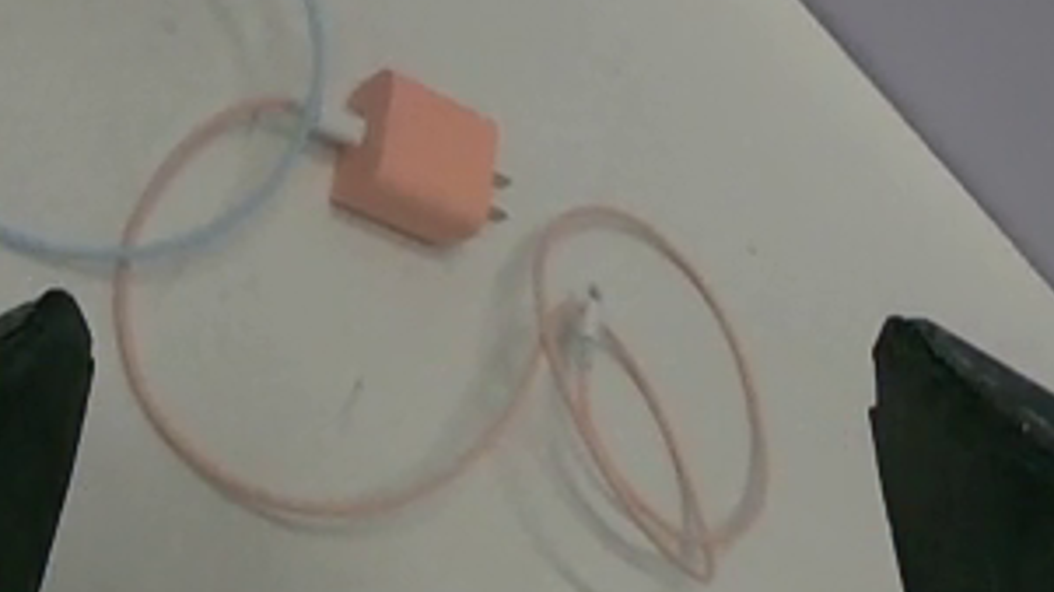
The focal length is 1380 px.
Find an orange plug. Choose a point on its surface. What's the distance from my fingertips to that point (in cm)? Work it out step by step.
Where the fingertips would meet: at (476, 340), depth ≈ 14.9 cm
Orange plug: at (425, 159), depth ≈ 41.6 cm
Forward = object depth - fingertip depth = 41.6 - 14.9 = 26.7 cm
Right of the fingertips ≈ -2.6 cm
Down from the fingertips ≈ -2.3 cm
Straight-line distance = sqrt(forward^2 + right^2 + down^2) = sqrt(26.7^2 + (-2.6)^2 + (-2.3)^2) = 26.9 cm
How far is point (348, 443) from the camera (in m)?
0.40
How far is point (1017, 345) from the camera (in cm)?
66.5
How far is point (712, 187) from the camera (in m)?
0.55
